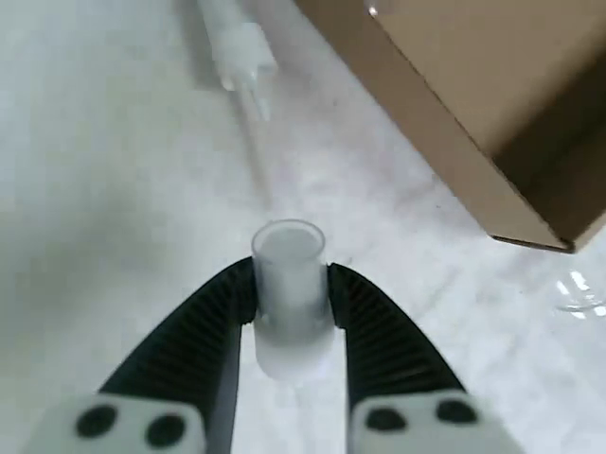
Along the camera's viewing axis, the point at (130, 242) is 18.3 centimeters out.
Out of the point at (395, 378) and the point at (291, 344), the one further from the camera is the point at (291, 344).
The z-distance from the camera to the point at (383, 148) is 19.7 centimeters.
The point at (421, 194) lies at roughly 20.1 centimeters from the camera.
